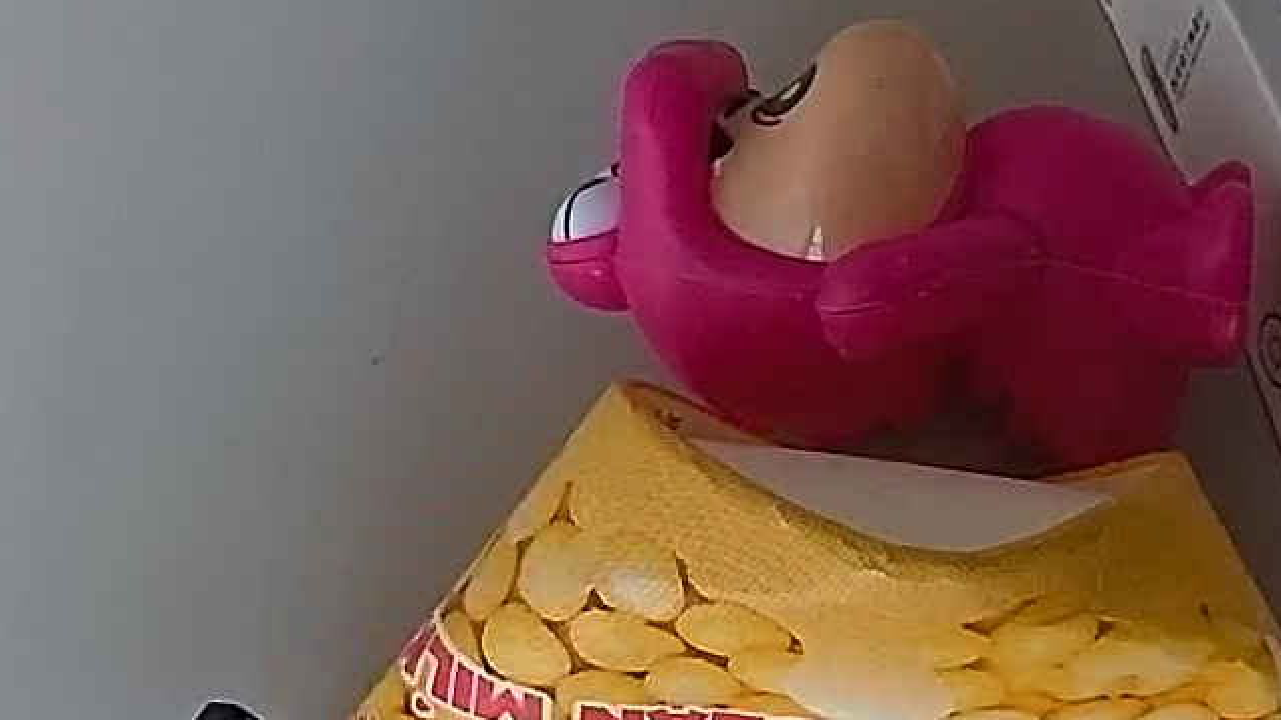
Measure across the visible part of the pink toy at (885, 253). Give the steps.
Real span ≈ 5.7 cm
Edge pixels: (619, 142), (1187, 379)
Apparent span = sqrt((1187 - 619)^2 + (379 - 142)^2) = 615 px
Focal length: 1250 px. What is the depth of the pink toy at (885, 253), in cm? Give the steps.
Distance from the camera = focal length * real span / apparent span = 1250 * 5.7 / 615 = 11.6 cm
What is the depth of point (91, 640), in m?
0.13
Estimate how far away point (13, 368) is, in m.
0.15
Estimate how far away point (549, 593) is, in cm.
10.6
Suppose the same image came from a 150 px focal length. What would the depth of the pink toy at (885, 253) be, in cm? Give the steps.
Distance from the camera = focal length * real span / apparent span = 150 * 5.7 / 615 = 1.4 cm
